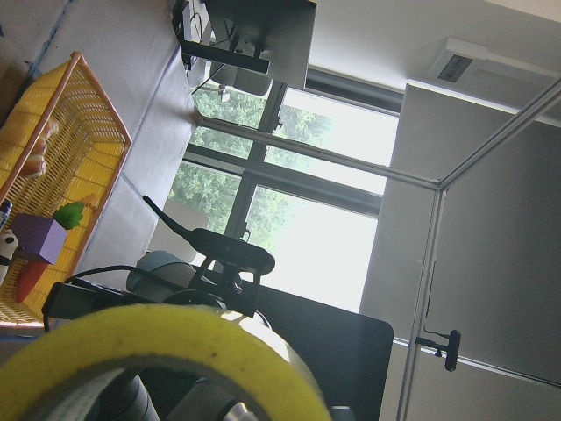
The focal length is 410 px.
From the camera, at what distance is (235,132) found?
4.803 ft

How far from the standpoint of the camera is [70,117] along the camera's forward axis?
0.72 meters

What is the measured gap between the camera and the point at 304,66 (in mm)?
1342

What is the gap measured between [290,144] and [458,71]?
1.71 metres

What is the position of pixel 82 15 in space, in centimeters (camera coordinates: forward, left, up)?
(68.9, 33.6, 33.5)

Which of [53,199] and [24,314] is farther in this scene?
[53,199]

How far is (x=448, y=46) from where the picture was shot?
2380 mm

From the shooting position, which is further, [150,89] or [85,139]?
[150,89]

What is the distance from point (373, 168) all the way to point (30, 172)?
1100mm

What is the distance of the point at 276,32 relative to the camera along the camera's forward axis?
3.906 ft

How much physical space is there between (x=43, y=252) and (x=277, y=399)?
0.67m

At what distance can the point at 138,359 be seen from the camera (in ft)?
0.31

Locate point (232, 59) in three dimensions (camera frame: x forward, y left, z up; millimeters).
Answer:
(1274, 150, 480)

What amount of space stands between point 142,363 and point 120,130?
791 millimetres

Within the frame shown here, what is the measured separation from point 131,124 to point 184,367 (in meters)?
0.98

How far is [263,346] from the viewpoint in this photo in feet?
0.32

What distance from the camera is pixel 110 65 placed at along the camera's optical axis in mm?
817

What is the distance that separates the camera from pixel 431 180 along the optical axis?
1440 millimetres

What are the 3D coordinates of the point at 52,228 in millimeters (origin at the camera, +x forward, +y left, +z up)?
(658, 369, -25)

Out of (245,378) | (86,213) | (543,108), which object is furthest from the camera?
(543,108)

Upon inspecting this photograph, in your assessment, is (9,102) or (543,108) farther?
(543,108)

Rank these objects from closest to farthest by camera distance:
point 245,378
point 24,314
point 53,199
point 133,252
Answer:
1. point 245,378
2. point 24,314
3. point 53,199
4. point 133,252

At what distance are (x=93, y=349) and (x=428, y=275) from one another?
1.35 meters
